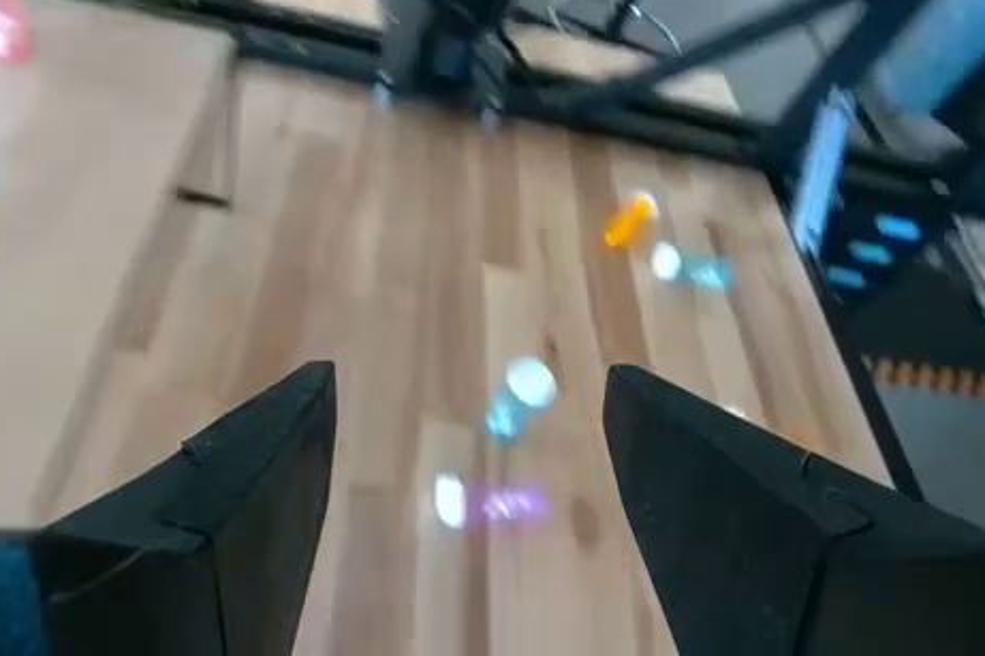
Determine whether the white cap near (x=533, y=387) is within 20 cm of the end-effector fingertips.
no

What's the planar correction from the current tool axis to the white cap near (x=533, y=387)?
5.6 cm right, 14.9 cm down

